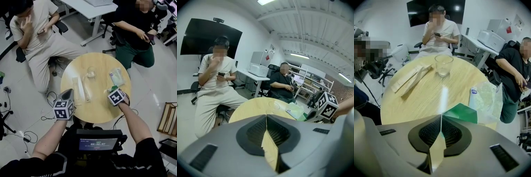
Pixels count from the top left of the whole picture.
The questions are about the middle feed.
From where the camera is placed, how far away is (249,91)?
8.492ft

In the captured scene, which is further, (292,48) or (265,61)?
(292,48)

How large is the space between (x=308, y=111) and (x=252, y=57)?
4383mm

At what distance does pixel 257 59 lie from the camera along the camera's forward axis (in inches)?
79.44

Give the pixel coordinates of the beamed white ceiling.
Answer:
[311, 24]

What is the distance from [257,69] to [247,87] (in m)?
1.649

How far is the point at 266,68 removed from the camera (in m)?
1.350

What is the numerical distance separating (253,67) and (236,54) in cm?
117.3

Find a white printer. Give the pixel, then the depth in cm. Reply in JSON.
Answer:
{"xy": [258, 69], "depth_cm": 122.8}

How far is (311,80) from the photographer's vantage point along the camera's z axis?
3.761 metres

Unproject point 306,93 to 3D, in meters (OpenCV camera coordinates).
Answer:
(4.323, 0.511, 4.641)

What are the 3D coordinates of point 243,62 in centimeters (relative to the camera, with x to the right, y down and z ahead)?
(-98.8, -113.0, 207.4)

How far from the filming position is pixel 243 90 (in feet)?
8.073

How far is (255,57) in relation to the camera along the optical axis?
2111mm

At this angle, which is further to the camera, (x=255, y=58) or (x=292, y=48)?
(x=292, y=48)

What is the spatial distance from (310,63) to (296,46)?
2.559 meters

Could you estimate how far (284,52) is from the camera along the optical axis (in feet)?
15.378

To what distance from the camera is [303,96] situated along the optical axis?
4.698m

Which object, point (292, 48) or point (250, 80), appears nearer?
point (250, 80)

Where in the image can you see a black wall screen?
[208, 36]
